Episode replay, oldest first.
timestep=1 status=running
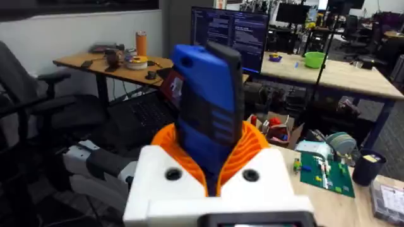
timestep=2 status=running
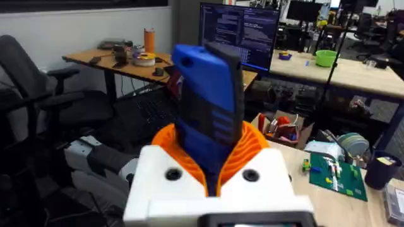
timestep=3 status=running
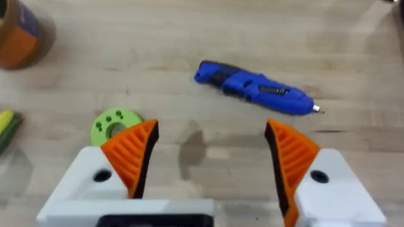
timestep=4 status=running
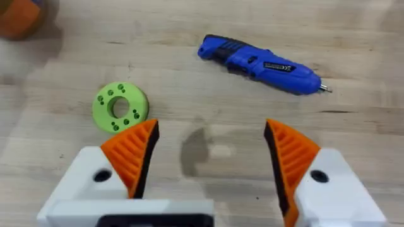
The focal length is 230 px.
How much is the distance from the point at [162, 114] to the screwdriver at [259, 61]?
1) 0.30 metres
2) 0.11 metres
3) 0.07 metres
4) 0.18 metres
4) 0.18 metres
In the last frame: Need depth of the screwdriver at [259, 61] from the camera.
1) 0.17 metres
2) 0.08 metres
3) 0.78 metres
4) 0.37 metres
4) 0.37 metres
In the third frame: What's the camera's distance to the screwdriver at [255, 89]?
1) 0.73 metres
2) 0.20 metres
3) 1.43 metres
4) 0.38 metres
4) 0.38 metres
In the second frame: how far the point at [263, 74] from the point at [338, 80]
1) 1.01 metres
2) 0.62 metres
2) 0.62 metres
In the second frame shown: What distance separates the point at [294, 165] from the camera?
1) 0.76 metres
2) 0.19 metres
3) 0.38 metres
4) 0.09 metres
1) 0.76 metres
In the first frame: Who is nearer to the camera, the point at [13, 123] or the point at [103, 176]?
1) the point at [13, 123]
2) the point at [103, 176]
2) the point at [103, 176]
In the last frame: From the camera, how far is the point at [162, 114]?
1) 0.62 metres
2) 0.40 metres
2) 0.40 metres
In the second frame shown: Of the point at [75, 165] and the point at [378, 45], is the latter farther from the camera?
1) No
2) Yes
2) Yes
